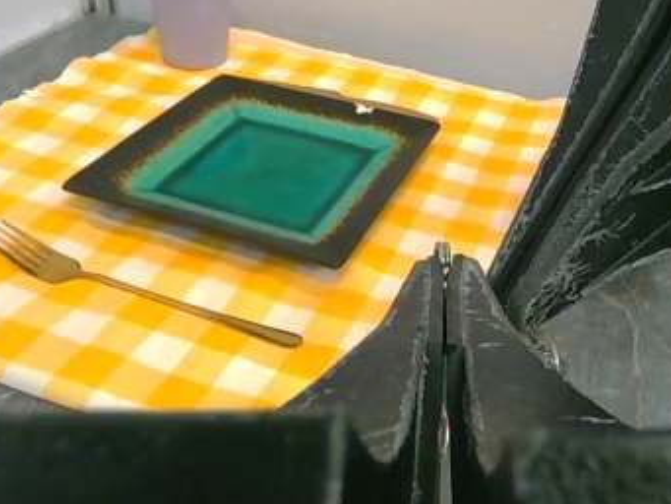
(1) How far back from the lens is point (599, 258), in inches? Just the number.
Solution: 6.4
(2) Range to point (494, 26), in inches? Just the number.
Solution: 28.6
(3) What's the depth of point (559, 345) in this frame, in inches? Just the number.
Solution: 18.4
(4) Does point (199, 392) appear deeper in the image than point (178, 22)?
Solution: no
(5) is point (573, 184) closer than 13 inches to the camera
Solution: yes
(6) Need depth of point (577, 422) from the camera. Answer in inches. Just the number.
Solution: 3.0
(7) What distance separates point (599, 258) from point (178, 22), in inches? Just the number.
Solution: 24.7
